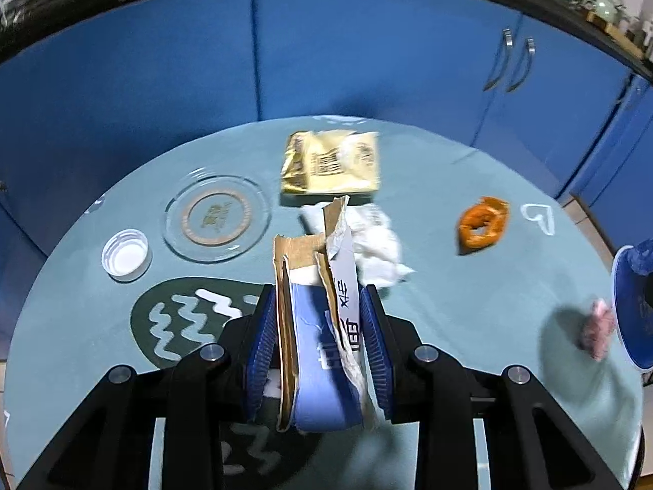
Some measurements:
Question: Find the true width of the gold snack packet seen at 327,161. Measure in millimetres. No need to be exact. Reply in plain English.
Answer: Approximately 72 millimetres.

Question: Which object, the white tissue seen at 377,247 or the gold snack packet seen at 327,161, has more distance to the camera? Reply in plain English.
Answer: The gold snack packet is further.

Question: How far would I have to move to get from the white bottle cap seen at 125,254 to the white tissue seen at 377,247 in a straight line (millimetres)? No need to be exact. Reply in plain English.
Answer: ~180 millimetres

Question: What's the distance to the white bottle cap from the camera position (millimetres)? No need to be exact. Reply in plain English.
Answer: Estimated at 198 millimetres.

